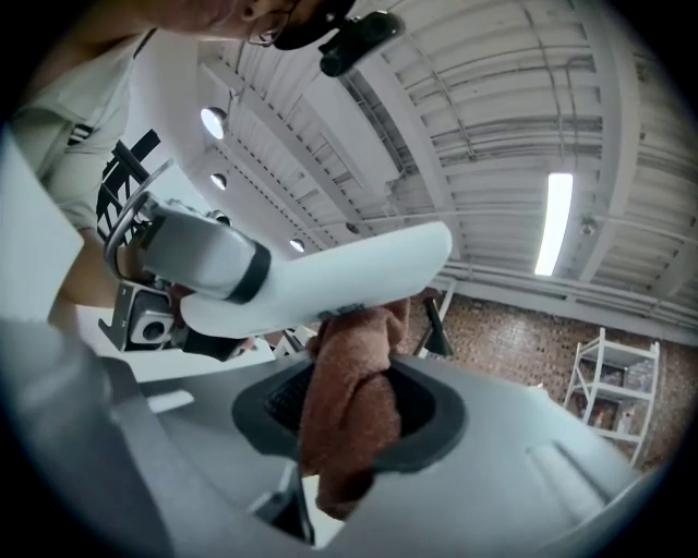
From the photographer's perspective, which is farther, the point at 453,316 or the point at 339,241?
the point at 339,241

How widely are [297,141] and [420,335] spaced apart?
12.804 feet

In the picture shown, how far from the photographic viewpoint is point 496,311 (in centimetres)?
195.1

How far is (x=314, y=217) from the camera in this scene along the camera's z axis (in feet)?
15.275

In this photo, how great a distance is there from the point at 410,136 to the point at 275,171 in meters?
3.538

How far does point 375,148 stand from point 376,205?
1.291 metres

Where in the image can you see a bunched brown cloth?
[343, 371]

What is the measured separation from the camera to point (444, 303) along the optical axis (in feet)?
8.013

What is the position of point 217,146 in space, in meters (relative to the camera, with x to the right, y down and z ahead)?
(-3.966, -3.748, 3.364)

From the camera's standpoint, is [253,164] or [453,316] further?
[253,164]

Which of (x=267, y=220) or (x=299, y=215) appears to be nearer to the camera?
(x=299, y=215)

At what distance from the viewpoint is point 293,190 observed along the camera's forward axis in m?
3.900

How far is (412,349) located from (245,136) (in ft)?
18.359

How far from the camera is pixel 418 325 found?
2661 mm

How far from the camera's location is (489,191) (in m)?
1.447

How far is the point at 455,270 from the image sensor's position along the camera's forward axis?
240.7cm

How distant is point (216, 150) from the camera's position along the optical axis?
3.565 metres

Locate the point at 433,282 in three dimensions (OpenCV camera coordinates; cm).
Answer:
(155.8, 20.3, 290.1)
